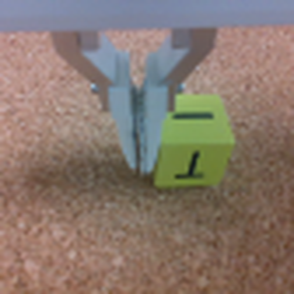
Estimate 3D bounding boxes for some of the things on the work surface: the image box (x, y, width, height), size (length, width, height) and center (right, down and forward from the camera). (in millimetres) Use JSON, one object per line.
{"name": "yellow-green cube", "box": [154, 94, 80, 95], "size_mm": [34, 29, 40], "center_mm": [21, -1, 184]}

